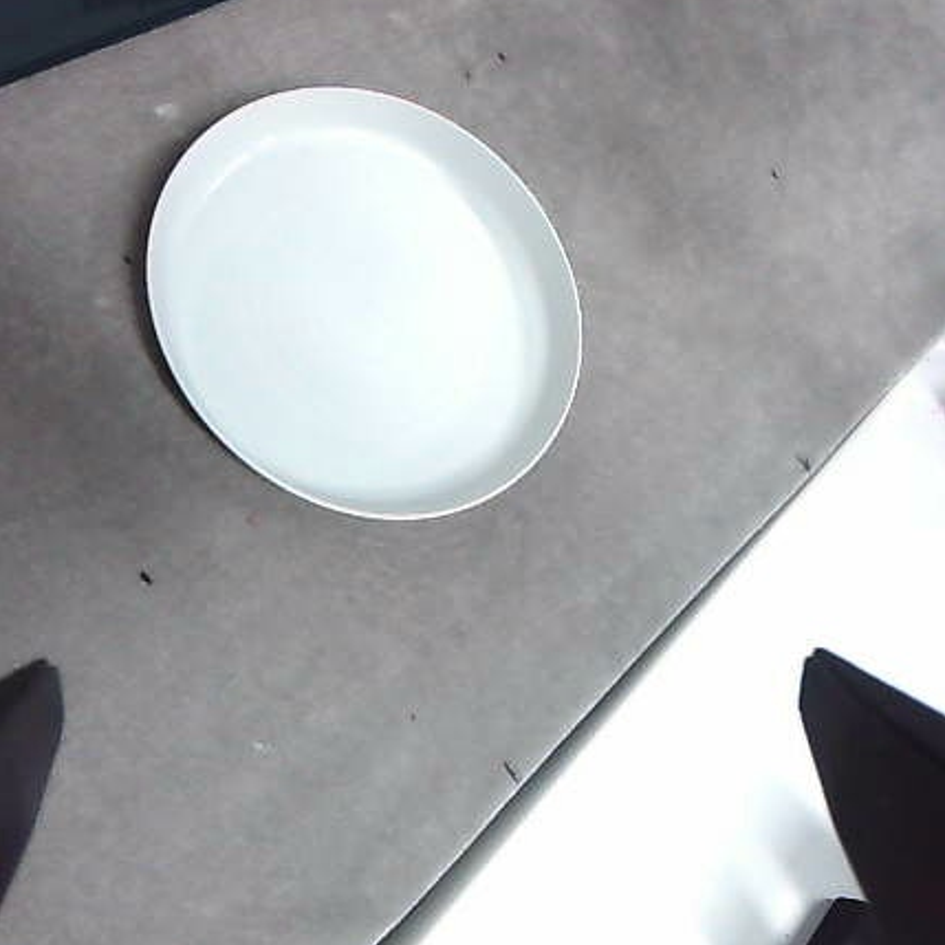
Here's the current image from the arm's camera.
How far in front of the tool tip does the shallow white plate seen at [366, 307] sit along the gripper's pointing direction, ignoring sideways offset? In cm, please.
Approximately 30.9 centimeters.

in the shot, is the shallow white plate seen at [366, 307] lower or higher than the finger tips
Higher.

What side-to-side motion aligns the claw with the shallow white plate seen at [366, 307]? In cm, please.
Left by 3.0 centimeters.

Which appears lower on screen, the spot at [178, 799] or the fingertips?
The spot at [178, 799].

